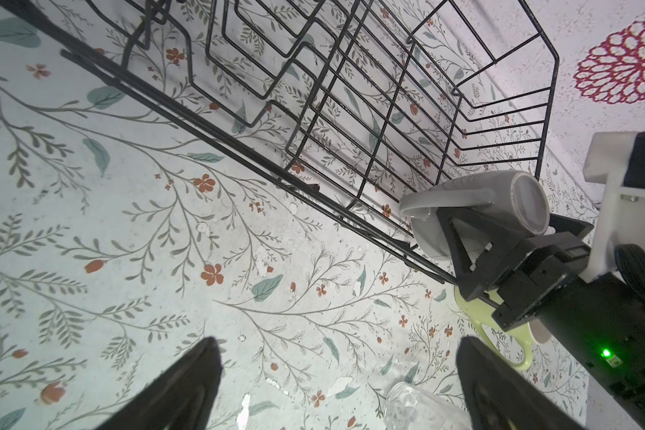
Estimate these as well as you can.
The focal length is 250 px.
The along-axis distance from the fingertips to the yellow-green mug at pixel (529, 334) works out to 13.7 cm.
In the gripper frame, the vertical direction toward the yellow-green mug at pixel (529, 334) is down.
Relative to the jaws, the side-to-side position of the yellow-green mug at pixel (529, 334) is 21.9 cm to the right.
